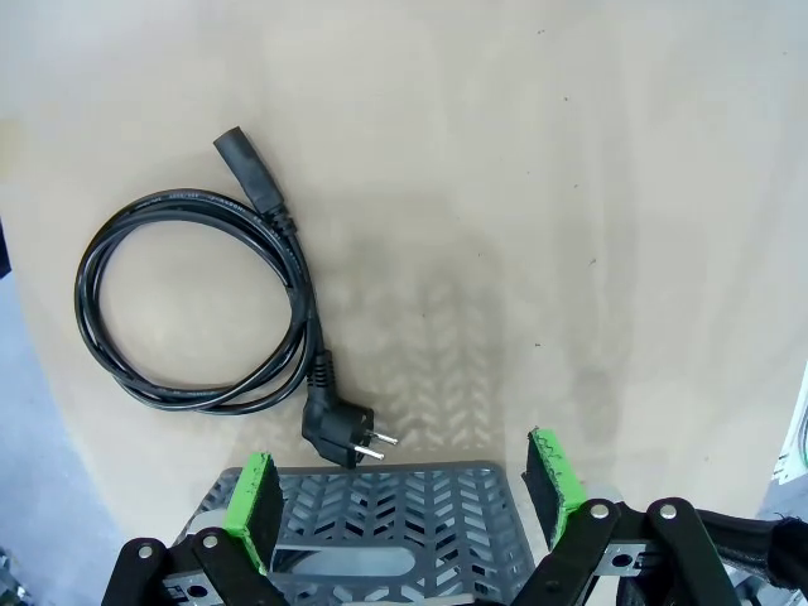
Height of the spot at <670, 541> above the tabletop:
0.18m
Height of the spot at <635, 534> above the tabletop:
0.17m
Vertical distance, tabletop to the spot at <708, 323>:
0.00m
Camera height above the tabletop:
0.24m
